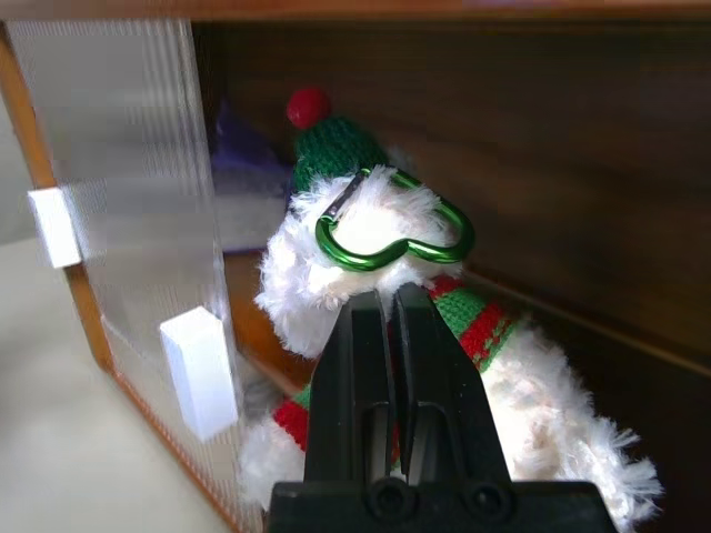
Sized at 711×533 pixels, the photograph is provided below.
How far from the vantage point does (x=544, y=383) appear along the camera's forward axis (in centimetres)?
11.1

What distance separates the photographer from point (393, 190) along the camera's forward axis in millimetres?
120

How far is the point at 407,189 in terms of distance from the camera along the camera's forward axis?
0.396ft

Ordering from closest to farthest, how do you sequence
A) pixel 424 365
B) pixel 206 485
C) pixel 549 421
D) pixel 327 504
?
pixel 327 504, pixel 424 365, pixel 549 421, pixel 206 485

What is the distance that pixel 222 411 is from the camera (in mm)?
208

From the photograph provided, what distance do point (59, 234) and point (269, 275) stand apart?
0.290m

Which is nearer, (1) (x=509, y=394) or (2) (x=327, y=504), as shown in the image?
(2) (x=327, y=504)

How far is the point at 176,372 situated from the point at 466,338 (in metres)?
0.139

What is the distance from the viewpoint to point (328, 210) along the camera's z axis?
0.376ft

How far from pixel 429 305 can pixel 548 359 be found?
0.045 meters

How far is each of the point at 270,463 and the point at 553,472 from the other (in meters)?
0.069

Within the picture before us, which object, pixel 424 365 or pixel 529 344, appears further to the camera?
pixel 529 344

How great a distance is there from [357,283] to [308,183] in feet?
0.119

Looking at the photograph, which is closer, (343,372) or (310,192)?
(343,372)

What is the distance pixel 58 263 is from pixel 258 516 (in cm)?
24.6

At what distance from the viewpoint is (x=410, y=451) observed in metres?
0.075

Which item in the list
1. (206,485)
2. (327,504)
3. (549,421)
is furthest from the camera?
(206,485)

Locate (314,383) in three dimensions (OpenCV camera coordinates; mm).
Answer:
(-6, 21, 78)

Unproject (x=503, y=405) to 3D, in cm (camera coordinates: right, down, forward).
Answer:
(3.8, 3.5, 10.8)

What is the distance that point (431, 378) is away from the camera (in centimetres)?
7.4

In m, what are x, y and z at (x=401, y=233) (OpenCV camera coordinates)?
(0.013, -0.008, 0.114)

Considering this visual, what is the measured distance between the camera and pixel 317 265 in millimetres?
113

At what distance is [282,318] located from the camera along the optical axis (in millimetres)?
122
